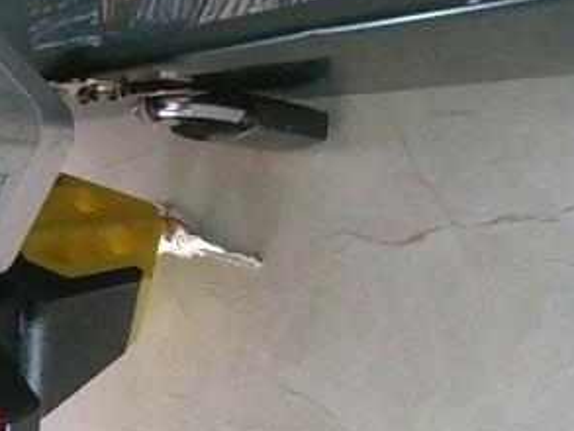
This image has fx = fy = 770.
The depth of the point at (171, 426) is 26.2 centimetres.
Depth comparison of the point at (51, 122) and the point at (414, 273): the farther is the point at (414, 273).
The point at (279, 132) is at a depth of 21.6 centimetres.
Looking through the camera, the point at (347, 355) is about 21.7 centimetres away.
The z-distance from the camera to the point at (394, 140) is 20.8 centimetres.
